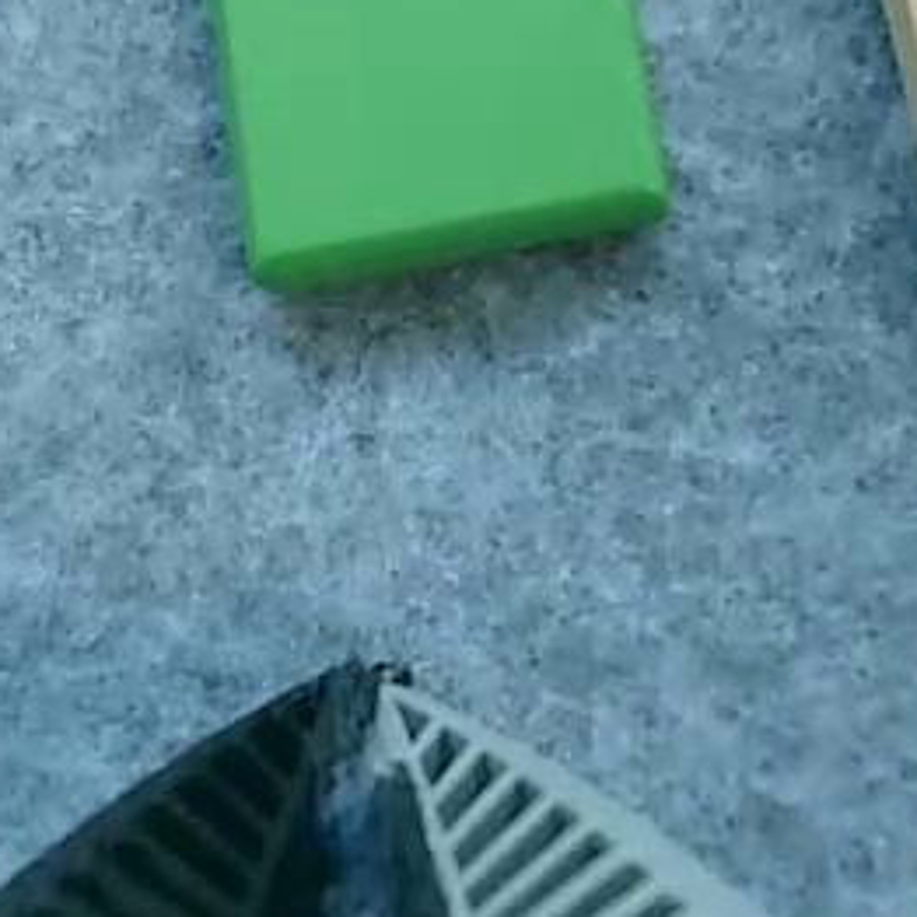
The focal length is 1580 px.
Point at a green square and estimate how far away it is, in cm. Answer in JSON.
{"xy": [439, 99], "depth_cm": 12.8}
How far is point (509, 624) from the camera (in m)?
0.132
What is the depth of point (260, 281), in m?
0.131
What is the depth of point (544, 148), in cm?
12.7
